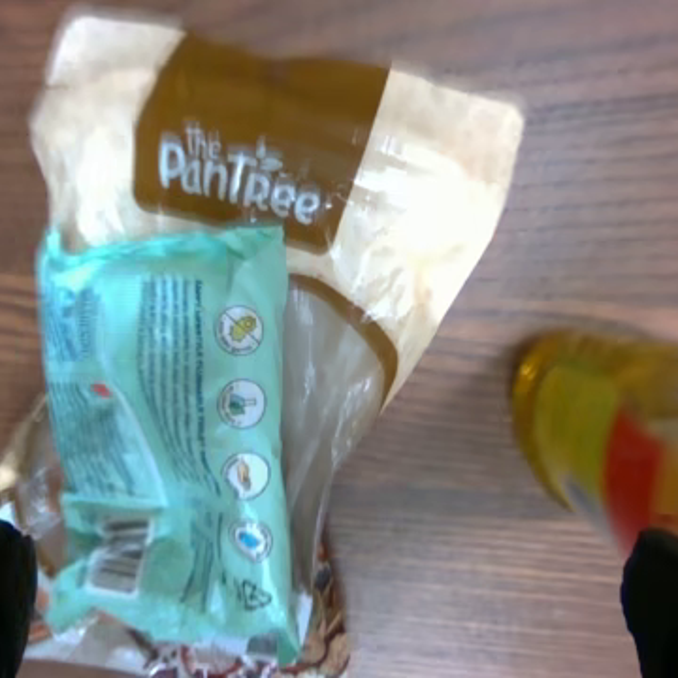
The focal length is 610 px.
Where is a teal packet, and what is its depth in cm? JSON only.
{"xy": [162, 304], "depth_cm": 16.3}
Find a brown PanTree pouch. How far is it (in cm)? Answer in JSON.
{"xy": [196, 134], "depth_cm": 18.1}
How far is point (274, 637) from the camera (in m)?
0.18
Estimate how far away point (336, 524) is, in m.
0.23
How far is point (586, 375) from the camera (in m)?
0.18
